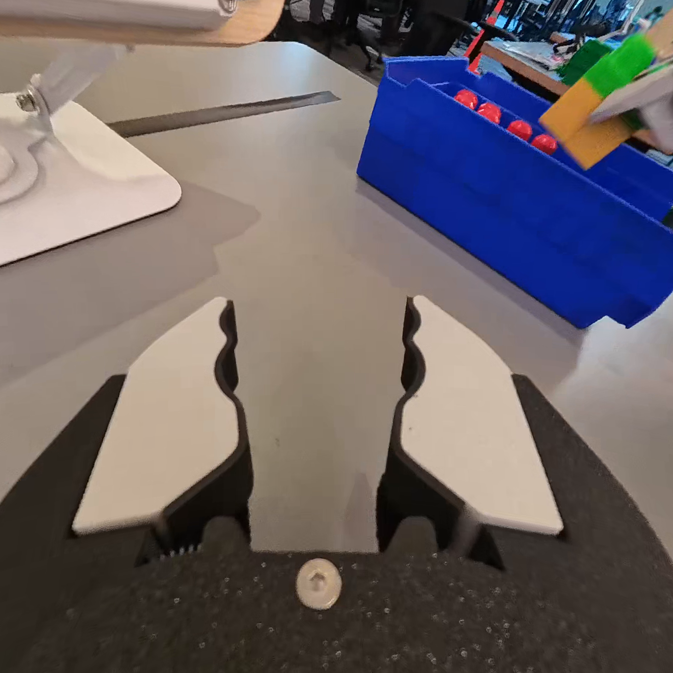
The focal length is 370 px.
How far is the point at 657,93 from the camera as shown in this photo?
10.73 inches

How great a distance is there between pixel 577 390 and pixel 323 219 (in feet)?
0.79

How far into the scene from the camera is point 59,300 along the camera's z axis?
0.19 m

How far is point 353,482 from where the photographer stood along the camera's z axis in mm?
186

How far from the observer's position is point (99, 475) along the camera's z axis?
2.60 inches

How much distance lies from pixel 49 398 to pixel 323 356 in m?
0.14

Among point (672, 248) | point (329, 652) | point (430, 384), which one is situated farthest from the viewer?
point (672, 248)

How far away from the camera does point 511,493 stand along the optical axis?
0.07 m

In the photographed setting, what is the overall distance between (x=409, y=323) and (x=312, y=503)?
10.2 cm

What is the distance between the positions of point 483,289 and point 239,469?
30.8cm

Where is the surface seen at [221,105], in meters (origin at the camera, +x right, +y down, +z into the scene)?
(-0.124, -0.249, 0.387)

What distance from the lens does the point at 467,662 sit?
0.04m

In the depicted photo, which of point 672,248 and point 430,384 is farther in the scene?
point 672,248

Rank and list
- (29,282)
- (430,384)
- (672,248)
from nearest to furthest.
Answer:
(430,384), (29,282), (672,248)

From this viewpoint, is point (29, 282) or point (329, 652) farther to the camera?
point (29, 282)

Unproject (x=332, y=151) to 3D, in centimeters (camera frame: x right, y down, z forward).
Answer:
(-0.4, -20.6, 40.5)

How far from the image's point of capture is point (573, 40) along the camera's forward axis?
5.816 ft

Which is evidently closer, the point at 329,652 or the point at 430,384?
the point at 329,652

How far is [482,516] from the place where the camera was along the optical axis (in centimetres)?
6.2

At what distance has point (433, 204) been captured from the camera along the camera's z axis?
35.3 cm

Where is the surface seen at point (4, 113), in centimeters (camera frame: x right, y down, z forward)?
(-24.1, -16.2, 25.6)

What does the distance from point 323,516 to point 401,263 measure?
213mm

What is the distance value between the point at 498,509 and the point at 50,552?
0.07 meters
